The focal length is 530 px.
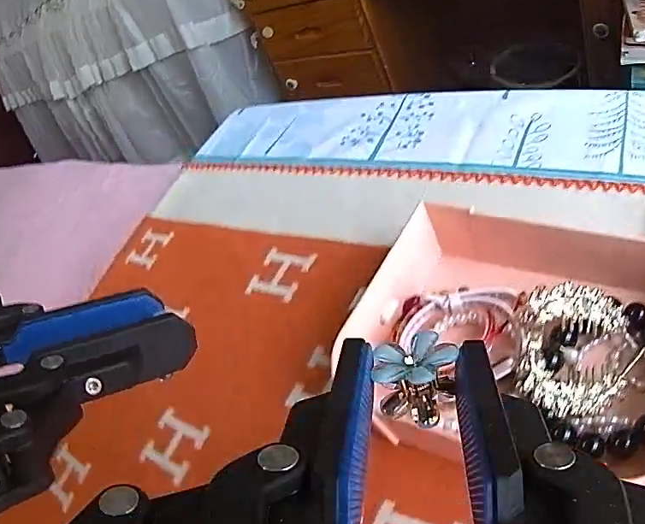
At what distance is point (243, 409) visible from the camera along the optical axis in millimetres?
327

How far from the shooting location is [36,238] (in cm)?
94.1

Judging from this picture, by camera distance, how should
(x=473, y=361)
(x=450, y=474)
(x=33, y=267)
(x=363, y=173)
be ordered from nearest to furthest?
(x=473, y=361), (x=450, y=474), (x=363, y=173), (x=33, y=267)

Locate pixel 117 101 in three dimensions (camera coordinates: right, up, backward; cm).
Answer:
(-70.8, 52.2, -161.8)

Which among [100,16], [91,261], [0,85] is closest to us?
[91,261]

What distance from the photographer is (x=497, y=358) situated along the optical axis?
25.8cm

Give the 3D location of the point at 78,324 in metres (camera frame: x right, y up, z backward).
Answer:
(-0.082, -0.021, -0.161)

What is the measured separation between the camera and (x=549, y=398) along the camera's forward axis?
22.7cm

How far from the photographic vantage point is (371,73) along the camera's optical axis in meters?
1.25

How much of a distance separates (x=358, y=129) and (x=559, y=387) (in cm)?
32.8

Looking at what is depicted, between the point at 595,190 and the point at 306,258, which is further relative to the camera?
the point at 306,258

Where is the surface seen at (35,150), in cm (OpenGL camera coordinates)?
(-145.3, 52.1, -229.1)

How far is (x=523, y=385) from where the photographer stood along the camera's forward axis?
0.764 feet

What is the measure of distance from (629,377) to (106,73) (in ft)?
5.55

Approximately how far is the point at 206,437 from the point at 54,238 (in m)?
0.74

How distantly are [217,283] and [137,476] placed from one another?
0.545ft

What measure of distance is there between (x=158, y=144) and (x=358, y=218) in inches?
58.21

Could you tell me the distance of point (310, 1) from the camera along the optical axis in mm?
1154

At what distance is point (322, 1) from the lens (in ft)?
3.73

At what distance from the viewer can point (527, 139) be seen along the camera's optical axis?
15.03 inches

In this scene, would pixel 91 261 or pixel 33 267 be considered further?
pixel 33 267

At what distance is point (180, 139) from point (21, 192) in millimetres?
615

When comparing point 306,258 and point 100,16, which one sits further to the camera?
point 100,16
